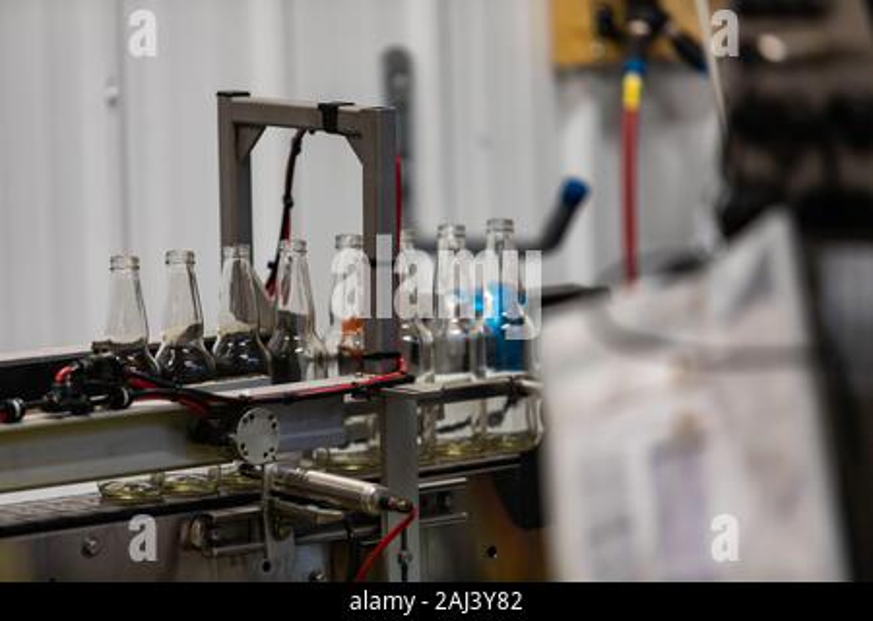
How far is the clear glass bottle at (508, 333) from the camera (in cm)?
304.5
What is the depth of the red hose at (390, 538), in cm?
282.0
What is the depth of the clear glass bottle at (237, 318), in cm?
288.7
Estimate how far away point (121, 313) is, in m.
2.841
